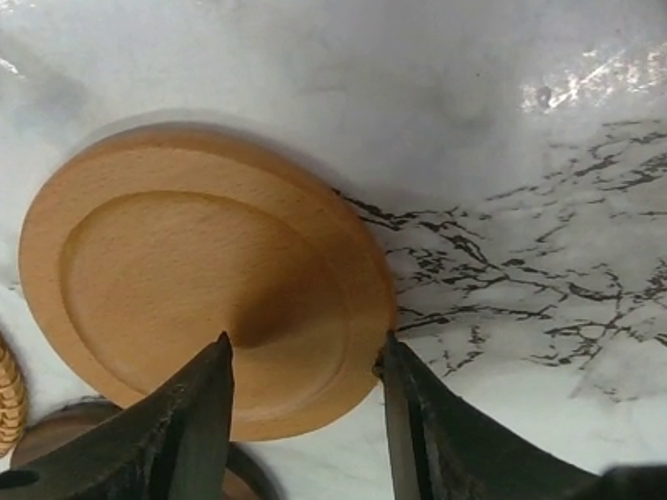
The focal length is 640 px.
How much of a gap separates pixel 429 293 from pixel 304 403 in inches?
1.80

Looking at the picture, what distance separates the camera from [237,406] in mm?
169

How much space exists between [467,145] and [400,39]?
24 millimetres

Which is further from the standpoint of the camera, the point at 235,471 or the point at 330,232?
the point at 235,471

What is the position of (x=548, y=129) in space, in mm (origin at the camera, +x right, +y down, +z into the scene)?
(41, -23, 122)

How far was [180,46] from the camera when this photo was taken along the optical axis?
0.402ft

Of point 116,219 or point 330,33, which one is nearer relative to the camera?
point 330,33

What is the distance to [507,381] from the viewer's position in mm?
159

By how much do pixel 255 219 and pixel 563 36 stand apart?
6.8cm

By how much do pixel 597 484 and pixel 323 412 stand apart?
0.451 ft

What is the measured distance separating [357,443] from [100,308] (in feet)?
0.261

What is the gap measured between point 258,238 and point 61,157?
0.047m

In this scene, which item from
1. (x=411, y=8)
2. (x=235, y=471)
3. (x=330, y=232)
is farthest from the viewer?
(x=235, y=471)

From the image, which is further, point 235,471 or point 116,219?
point 235,471

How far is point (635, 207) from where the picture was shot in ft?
0.421

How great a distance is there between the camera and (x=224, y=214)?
5.35 inches

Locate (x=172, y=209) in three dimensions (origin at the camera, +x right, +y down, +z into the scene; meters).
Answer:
(-0.034, -0.009, 0.137)

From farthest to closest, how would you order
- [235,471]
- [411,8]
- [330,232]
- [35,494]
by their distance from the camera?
1. [235,471]
2. [330,232]
3. [411,8]
4. [35,494]

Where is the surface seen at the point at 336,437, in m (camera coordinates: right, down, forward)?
(0.001, 0.053, 0.180)

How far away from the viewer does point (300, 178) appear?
132mm

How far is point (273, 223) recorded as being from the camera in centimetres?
13.6

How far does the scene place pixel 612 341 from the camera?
14.8cm

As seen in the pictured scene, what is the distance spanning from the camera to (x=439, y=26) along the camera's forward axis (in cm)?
11.4
